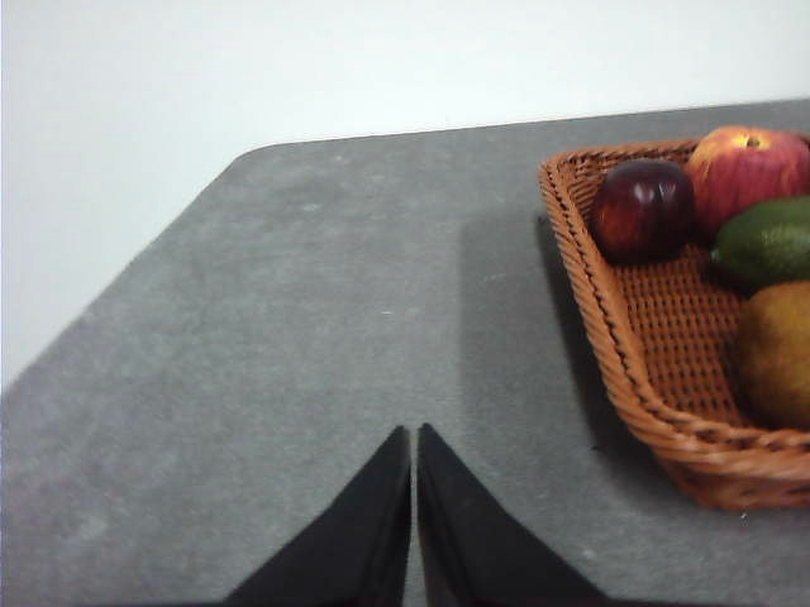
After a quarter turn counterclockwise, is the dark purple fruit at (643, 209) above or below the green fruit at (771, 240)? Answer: below
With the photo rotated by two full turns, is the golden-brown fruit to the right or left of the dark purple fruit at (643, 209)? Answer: right
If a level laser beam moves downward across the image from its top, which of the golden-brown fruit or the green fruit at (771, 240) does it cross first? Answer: the green fruit
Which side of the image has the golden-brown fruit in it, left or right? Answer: right
